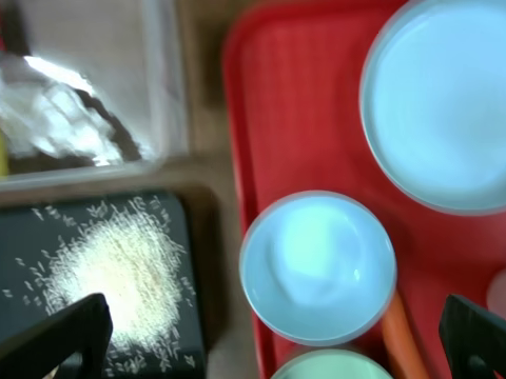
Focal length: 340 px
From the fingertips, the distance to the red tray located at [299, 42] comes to 10 inches.
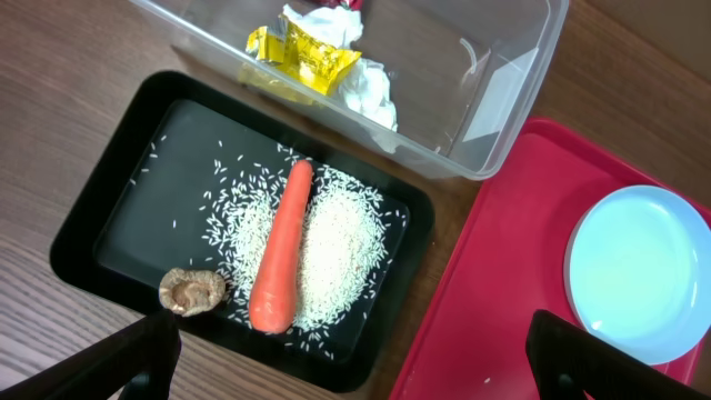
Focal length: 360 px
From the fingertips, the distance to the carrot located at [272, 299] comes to 8 inches.
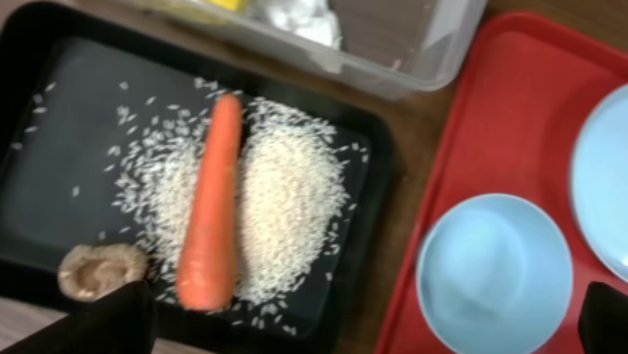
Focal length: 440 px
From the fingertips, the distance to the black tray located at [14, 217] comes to 13 inches.
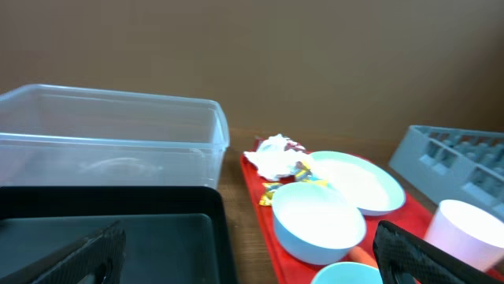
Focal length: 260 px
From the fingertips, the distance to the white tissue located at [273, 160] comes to 14 inches.
